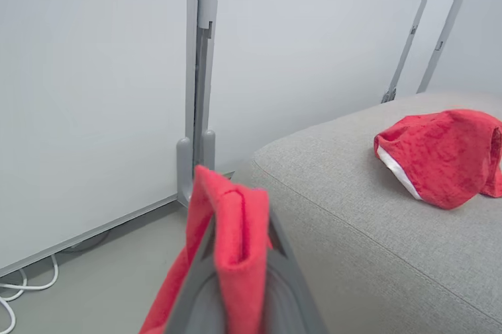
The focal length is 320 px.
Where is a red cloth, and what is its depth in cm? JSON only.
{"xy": [444, 144], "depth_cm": 43.7}
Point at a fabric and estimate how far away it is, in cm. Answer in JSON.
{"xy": [465, 293], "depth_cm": 35.7}
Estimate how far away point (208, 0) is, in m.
0.664
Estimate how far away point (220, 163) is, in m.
0.954
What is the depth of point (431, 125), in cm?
44.2
